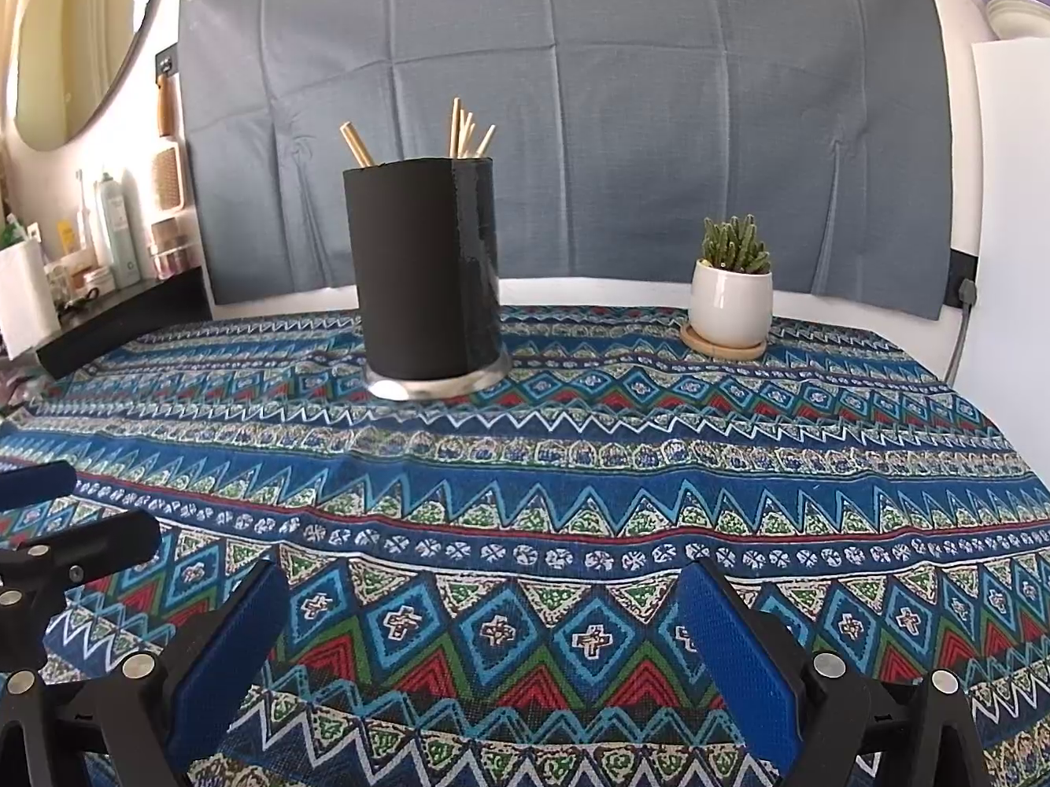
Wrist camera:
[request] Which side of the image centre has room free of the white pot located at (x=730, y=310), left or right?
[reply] Left
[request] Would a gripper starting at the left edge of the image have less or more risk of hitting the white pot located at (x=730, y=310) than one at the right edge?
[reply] Less
